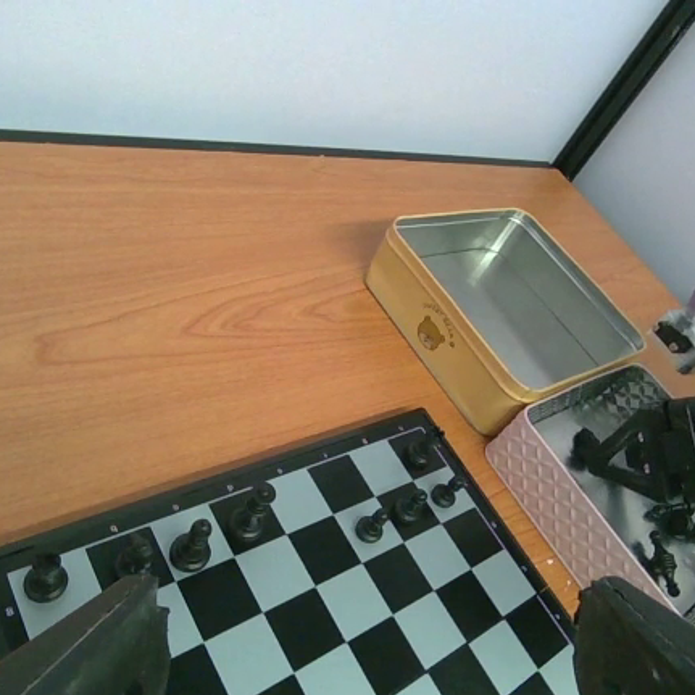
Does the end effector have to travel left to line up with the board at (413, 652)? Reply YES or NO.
NO
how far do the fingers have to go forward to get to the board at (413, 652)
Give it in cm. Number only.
16.7
